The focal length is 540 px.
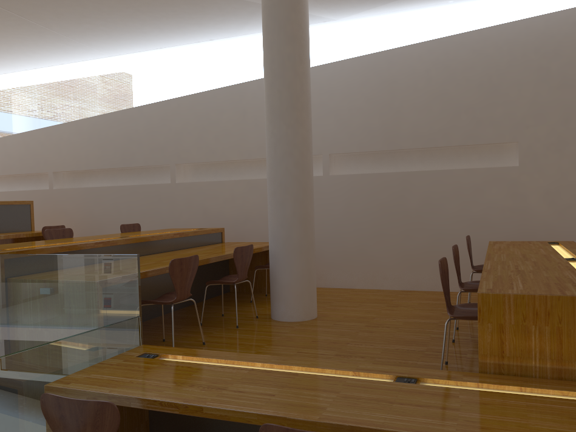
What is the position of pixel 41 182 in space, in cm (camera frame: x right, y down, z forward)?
(-394, -54, 855)

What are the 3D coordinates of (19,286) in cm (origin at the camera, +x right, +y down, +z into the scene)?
(-176, 46, 349)

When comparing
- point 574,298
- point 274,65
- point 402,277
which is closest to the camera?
point 574,298

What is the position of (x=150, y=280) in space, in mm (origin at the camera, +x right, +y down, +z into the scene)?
(-1299, 604, 5051)

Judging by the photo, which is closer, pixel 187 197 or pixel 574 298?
pixel 574 298

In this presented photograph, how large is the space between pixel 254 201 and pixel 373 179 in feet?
5.16

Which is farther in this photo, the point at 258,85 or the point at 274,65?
the point at 258,85

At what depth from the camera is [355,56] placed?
654 centimetres

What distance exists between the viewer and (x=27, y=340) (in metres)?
3.48

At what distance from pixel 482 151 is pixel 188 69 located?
4.00m

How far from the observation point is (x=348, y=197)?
6.51m

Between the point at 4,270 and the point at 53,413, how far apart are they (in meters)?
1.73

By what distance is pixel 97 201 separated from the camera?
789 cm

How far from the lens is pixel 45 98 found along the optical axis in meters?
8.34

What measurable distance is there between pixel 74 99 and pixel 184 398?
6.97 metres

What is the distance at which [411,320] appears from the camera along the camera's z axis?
185 inches

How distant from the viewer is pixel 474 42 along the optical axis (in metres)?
5.94

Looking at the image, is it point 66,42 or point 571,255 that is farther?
point 66,42

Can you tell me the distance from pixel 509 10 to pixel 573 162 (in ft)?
5.86

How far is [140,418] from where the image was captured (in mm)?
3104

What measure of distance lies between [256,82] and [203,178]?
1536 millimetres

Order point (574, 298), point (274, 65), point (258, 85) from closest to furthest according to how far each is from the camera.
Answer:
1. point (574, 298)
2. point (274, 65)
3. point (258, 85)

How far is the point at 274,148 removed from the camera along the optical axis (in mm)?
4793
